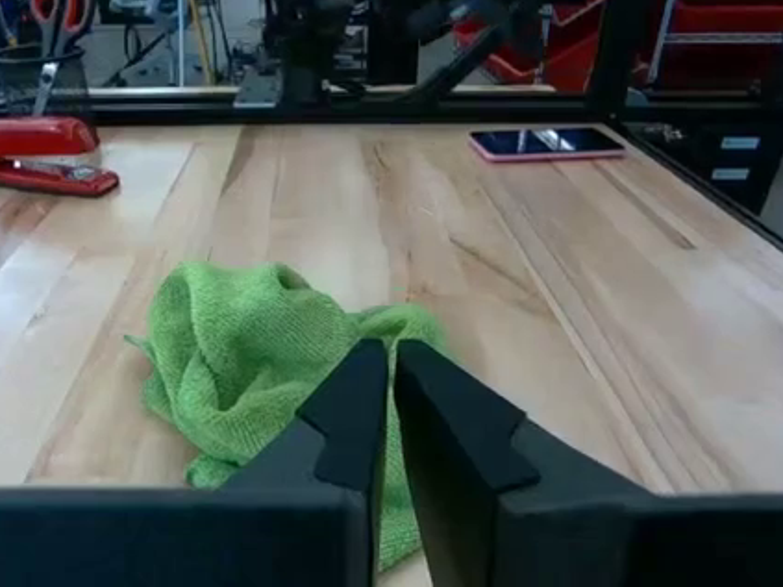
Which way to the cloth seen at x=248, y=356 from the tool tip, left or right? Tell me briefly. Pretty sure it's left.
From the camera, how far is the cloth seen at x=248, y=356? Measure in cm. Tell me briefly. Approximately 27.3 cm.
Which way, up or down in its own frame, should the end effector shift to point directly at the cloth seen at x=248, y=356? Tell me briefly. It's down in the gripper's frame.
